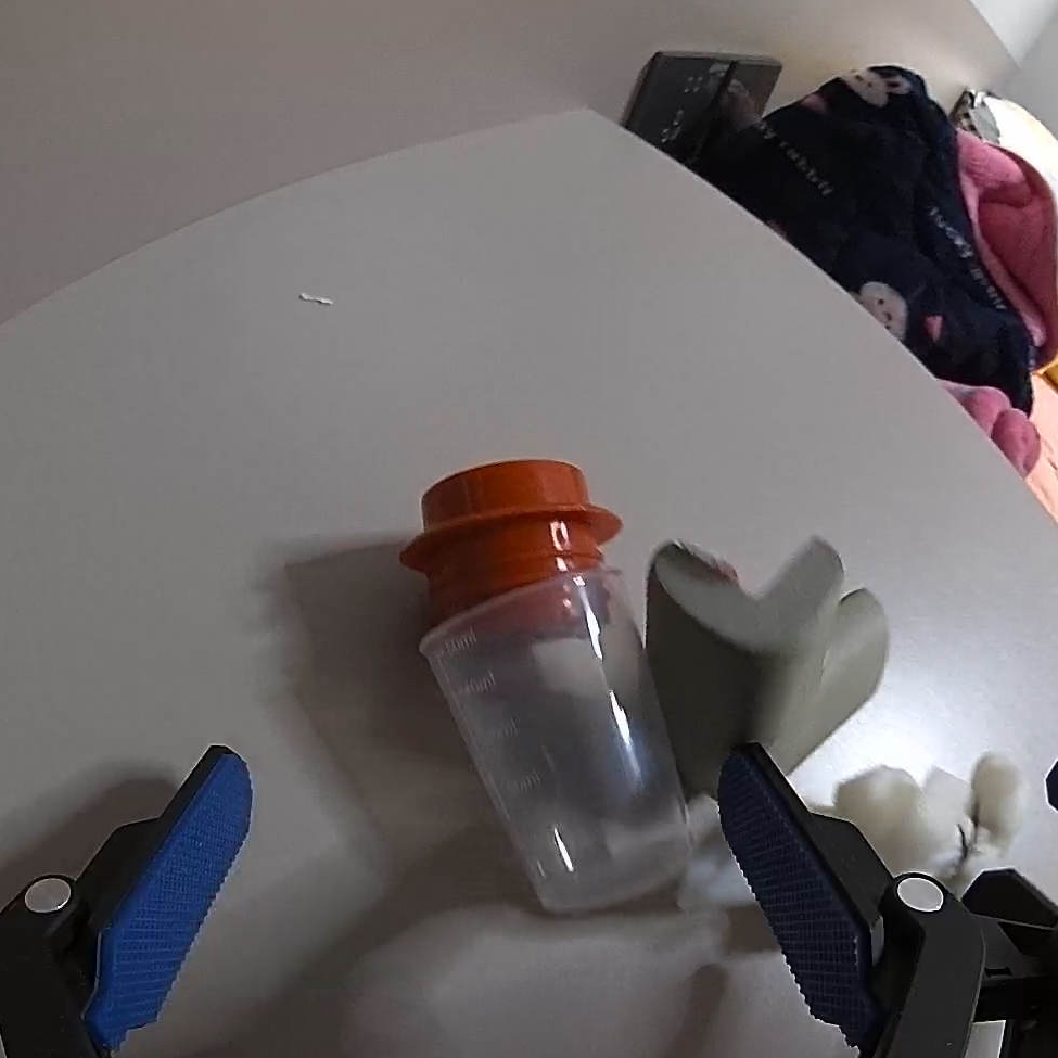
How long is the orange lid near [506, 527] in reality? 0.036 m
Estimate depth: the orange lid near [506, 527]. 0.115 m
